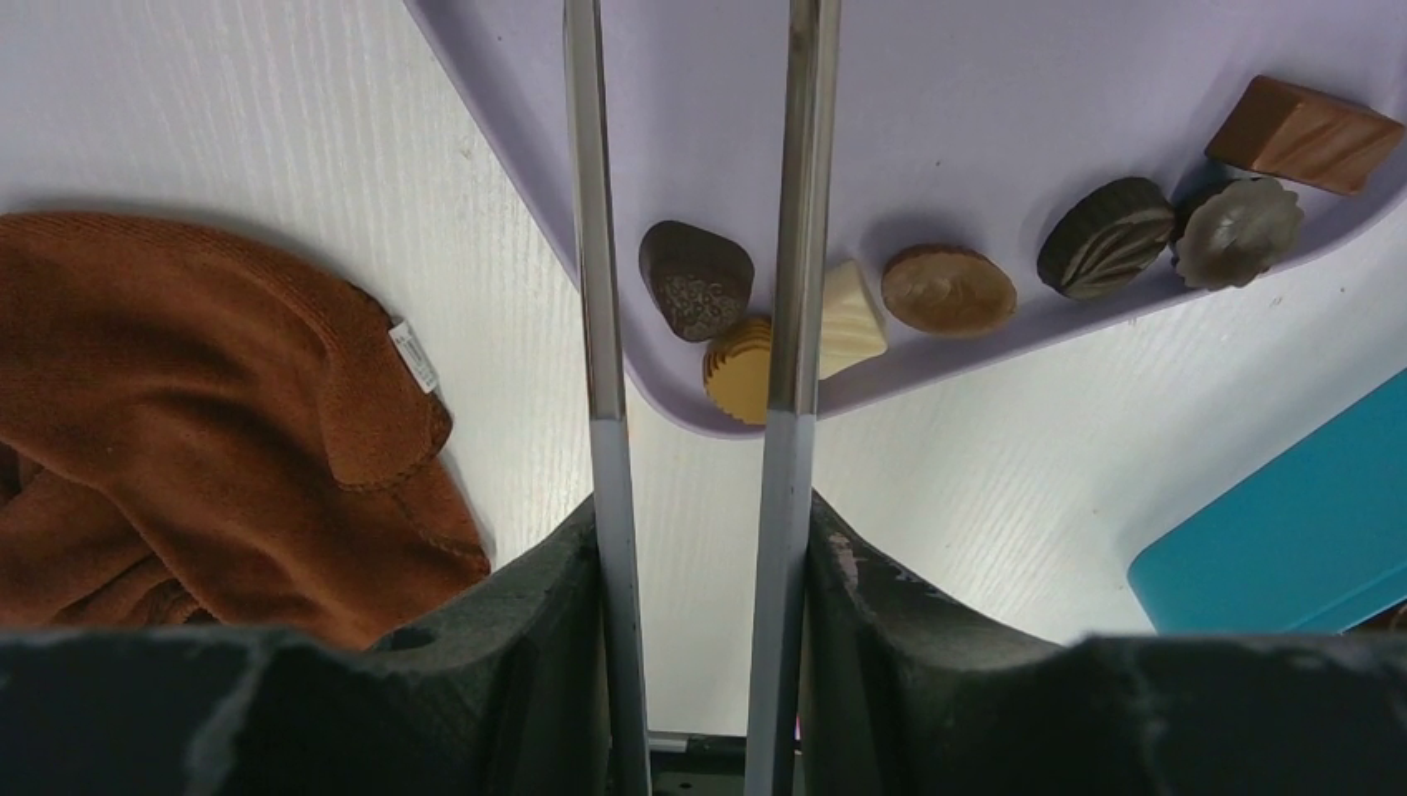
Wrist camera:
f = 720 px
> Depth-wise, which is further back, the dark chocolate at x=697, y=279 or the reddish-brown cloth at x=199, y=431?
The reddish-brown cloth
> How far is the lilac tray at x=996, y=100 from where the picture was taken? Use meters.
0.180 meters
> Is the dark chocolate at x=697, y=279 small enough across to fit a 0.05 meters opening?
Yes
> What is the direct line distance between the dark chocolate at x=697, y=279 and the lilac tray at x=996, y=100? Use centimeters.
8.8 centimeters
